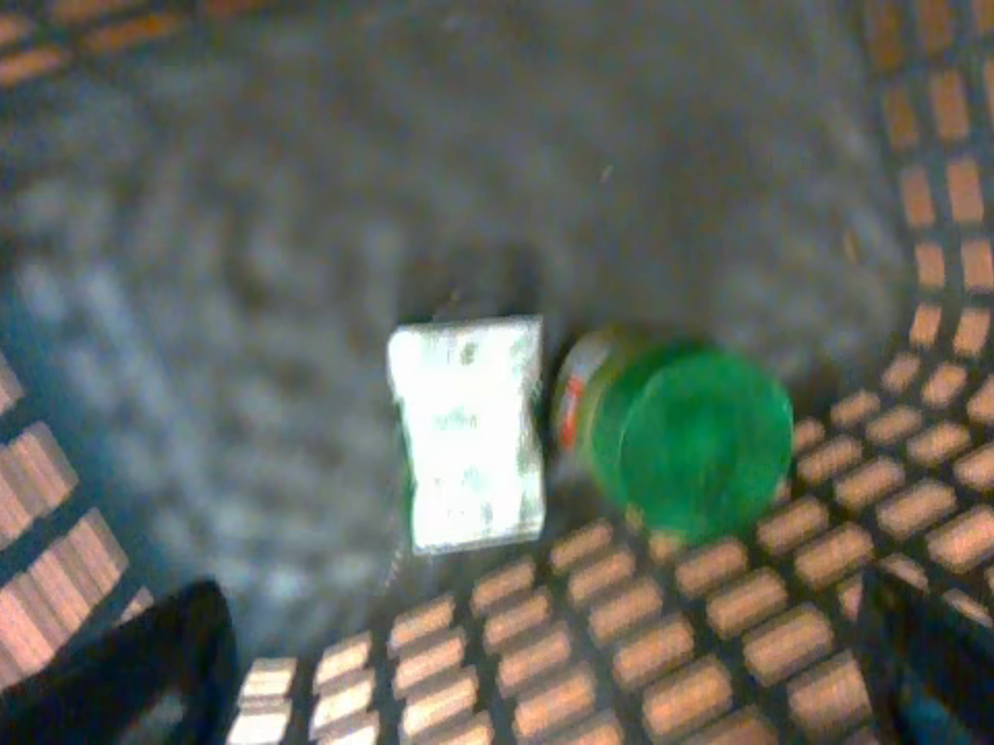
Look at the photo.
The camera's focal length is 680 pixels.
Measured along its longest side, the green-lidded jar at (667, 410) is about 9.3 cm.
To fit around the green-lidded jar at (667, 410), the fingers should spread 6.1 cm.
The camera is separated from the green-lidded jar at (667, 410) by 22.1 cm.
